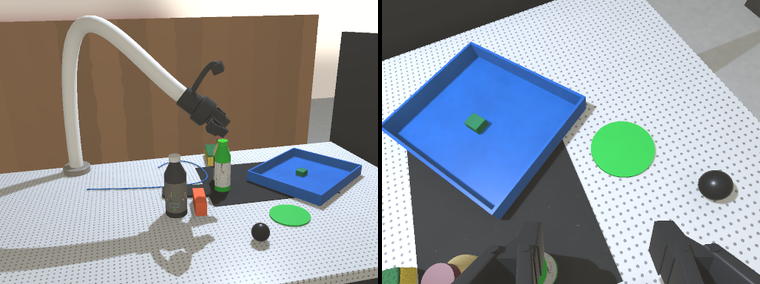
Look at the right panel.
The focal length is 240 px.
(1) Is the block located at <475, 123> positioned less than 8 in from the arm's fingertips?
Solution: no
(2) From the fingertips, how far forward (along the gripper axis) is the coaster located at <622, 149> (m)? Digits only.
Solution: 0.255
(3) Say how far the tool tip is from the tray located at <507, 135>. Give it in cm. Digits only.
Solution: 32.3
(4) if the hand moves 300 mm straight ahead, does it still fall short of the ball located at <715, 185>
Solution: no
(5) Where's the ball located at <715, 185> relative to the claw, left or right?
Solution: right
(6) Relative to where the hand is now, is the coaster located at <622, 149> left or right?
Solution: right
